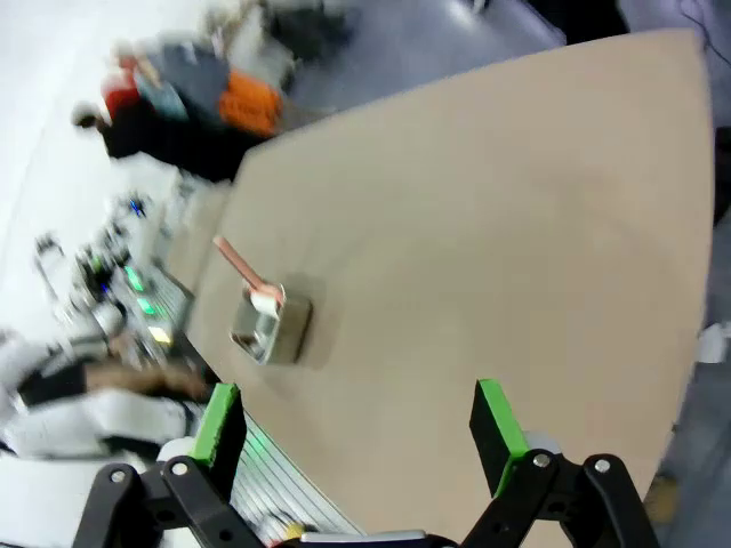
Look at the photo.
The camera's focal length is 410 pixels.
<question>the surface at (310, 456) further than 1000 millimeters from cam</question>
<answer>no</answer>
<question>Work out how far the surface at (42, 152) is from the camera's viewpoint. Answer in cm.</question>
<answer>309.0 centimeters</answer>
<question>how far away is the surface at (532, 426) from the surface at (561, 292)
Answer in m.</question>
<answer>0.119 meters</answer>
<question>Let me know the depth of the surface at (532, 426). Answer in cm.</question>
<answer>32.2 centimeters</answer>
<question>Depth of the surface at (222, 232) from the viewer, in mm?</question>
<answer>1144 millimeters</answer>
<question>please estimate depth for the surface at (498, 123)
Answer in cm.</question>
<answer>44.6 centimeters</answer>
